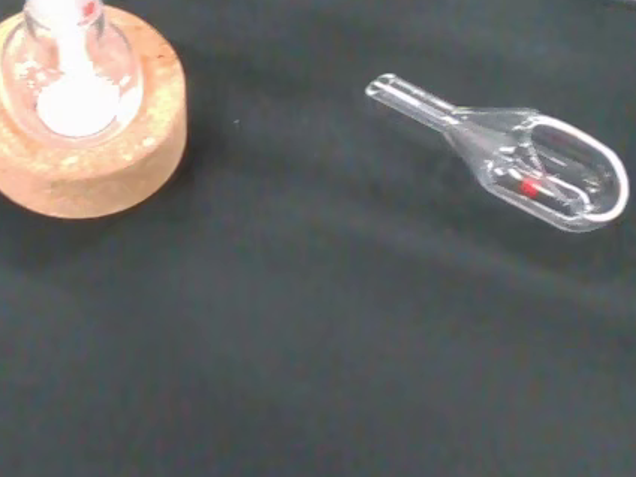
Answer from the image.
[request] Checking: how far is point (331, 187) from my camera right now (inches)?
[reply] 14.0 inches
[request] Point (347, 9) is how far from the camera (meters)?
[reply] 0.399 meters
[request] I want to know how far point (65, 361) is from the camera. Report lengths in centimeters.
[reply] 30.9 centimeters
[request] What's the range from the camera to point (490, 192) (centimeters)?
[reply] 36.2 centimeters
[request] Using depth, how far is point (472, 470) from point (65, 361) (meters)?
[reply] 0.142 meters
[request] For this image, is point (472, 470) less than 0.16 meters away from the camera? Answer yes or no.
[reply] No
